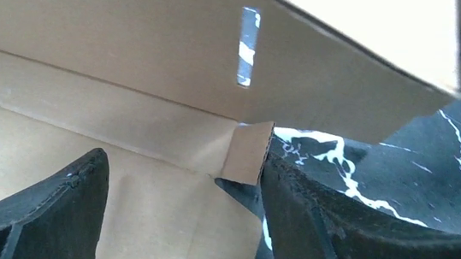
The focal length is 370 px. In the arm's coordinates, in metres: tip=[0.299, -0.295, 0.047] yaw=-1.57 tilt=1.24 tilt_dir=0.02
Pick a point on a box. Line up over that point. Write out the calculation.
Box: at (50, 32)
Where the gripper would land: (187, 174)
Gap right in the picture ≈ -0.053 m
Gap up in the picture ≈ 0.048 m
Picture right, in the arm's axes = (cos(yaw), sin(yaw)) = (cos(-1.57), sin(-1.57)) = (0.001, -1.000)
Picture up, in the arm's axes = (-sin(yaw), cos(yaw)) = (1.000, 0.001)
Move = gap right × picture right + gap up × picture up = -0.053 × (0.001, -1.000) + 0.048 × (1.000, 0.001) = (0.048, 0.053) m
New position = tip + move = (0.299, -0.295) + (0.048, 0.053) = (0.347, -0.242) m
Distance to move = √(0.048² + 0.053²) = 0.072 m
Already lined up (within 0.02 m)? 0.072 ≥ 0.02, so no
